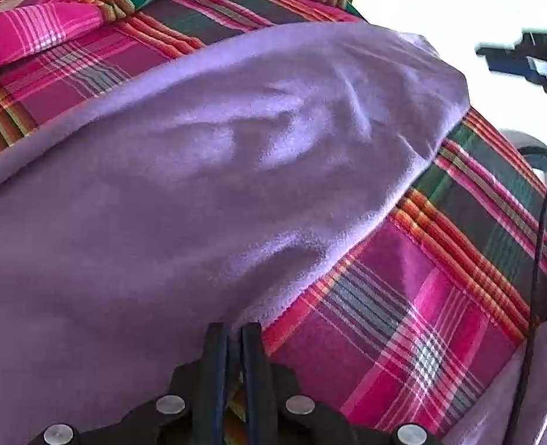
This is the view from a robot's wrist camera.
> From the camera, how far is the purple fleece garment at (133, 202) (cm)?
Around 14.8 centimeters.
> Guess how far point (359, 307) is from the lens. Measure in cm.
Around 14.8 centimeters.
> distance camera point (520, 159)
Measure in cm.
Around 25.6 centimeters.
> How far does the plaid pillow at (27, 32) lie from the point of view of this shot (cm)?
Around 17.6 centimeters.
> Which one is more in the foreground, point (311, 391) or point (153, 108)?
Point (311, 391).
